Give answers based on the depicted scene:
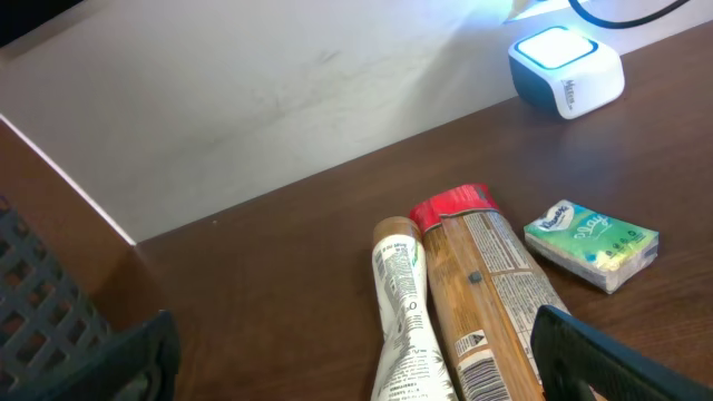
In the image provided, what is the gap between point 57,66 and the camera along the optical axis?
55.3 centimetres

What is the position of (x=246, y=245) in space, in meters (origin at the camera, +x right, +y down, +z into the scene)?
(-0.164, 0.065, 0.531)

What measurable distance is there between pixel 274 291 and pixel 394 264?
0.594ft

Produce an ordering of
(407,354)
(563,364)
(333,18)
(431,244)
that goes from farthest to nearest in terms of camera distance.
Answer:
1. (333,18)
2. (431,244)
3. (407,354)
4. (563,364)

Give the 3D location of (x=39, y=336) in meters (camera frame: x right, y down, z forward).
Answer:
(-0.271, 0.115, 0.305)

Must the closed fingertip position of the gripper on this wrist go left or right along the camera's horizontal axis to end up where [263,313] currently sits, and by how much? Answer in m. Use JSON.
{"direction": "left", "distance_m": 0.101}

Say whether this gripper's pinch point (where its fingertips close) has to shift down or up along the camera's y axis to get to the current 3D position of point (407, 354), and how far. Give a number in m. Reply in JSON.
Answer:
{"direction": "down", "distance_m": 0.063}

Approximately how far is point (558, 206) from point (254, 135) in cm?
47.6

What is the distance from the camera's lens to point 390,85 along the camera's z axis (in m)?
0.569

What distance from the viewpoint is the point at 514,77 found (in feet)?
1.747

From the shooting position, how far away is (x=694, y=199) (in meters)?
0.285

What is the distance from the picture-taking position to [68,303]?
0.343 meters

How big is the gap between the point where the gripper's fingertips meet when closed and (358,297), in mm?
261

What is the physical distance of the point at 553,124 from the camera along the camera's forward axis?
1.523 feet

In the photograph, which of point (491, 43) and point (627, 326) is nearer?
point (627, 326)

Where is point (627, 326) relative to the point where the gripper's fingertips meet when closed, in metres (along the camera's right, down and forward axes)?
(0.173, 0.046, 0.133)

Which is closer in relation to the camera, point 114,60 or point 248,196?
point 114,60

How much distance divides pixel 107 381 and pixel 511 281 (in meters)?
0.239

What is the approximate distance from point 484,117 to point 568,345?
529mm

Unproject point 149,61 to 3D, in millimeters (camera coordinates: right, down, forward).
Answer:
(-319, -214, 549)

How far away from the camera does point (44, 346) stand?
0.999ft

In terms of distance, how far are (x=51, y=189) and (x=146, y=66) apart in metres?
0.289

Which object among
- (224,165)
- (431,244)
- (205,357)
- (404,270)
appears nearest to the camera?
(404,270)

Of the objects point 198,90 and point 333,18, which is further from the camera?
point 198,90

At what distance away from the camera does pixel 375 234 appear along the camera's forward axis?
333 mm

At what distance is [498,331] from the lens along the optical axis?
0.223m

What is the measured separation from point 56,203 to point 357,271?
57.9 cm
